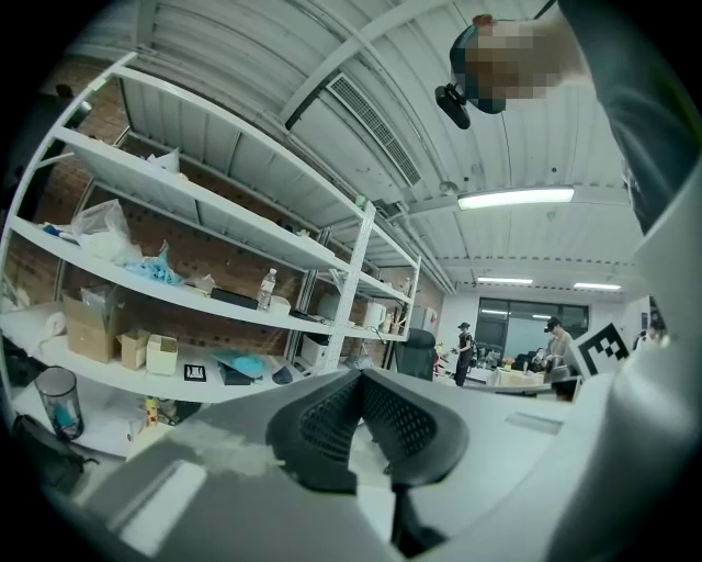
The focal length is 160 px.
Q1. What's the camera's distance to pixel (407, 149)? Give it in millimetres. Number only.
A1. 1405

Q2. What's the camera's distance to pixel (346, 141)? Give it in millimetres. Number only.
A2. 1183

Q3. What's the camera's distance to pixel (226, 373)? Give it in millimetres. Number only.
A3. 626

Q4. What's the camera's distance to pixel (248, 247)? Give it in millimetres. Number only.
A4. 1100

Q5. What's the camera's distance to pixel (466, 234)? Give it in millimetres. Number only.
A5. 2394

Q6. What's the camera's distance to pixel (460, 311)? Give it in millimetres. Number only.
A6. 4323

